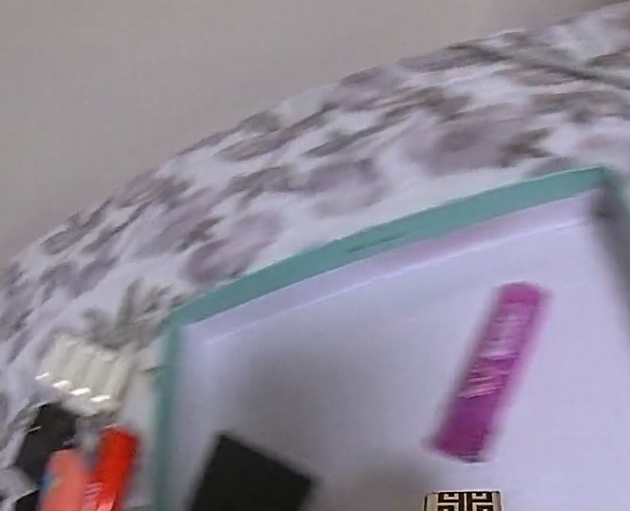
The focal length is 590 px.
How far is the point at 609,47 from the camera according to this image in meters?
0.350

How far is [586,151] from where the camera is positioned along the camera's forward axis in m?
0.290

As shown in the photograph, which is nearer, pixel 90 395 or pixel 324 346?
pixel 324 346

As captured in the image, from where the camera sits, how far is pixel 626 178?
0.878 feet

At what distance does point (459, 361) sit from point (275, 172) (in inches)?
8.39

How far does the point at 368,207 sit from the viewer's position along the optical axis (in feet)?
1.097

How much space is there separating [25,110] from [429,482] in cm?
47.9

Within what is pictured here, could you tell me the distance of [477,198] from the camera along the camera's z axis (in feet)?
0.857

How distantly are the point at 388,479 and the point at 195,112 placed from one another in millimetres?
374

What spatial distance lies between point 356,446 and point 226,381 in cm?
9.0

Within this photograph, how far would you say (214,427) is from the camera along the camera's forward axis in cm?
28.3

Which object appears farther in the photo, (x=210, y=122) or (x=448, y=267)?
(x=210, y=122)

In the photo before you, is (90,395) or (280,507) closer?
(280,507)

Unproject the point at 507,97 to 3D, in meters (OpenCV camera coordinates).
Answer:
(0.113, -0.105, 0.350)

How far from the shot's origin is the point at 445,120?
1.177 ft

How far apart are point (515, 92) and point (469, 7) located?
4.71 inches

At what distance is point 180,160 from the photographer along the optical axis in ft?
1.604

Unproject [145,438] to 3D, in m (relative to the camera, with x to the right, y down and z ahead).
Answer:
(-0.098, 0.095, 0.309)

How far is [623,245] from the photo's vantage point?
0.784ft

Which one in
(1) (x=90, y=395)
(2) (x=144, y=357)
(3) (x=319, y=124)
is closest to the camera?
(1) (x=90, y=395)

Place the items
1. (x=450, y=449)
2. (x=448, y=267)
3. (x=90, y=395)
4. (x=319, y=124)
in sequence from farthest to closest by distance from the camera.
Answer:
1. (x=319, y=124)
2. (x=90, y=395)
3. (x=448, y=267)
4. (x=450, y=449)

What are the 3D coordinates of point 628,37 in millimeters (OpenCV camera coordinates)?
(199, -169, 351)

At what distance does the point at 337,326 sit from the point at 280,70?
268 mm
